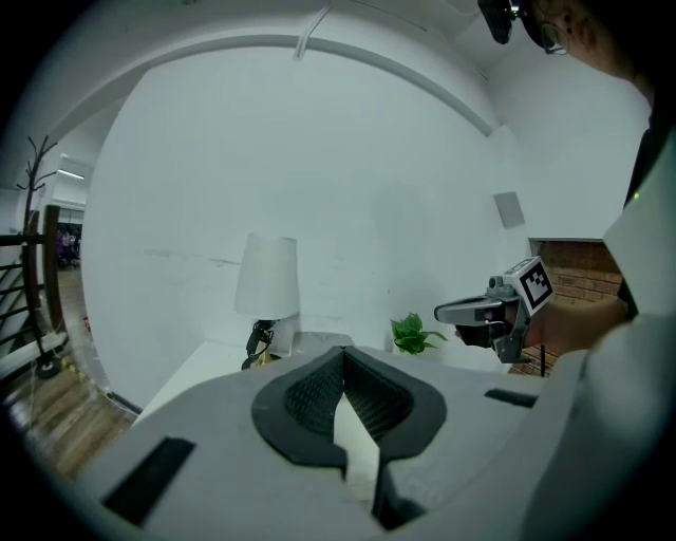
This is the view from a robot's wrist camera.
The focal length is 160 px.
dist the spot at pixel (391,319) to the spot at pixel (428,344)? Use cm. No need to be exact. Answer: around 17 cm
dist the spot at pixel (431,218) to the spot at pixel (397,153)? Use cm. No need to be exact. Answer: around 30 cm
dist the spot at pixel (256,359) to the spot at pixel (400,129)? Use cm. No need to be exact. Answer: around 101 cm
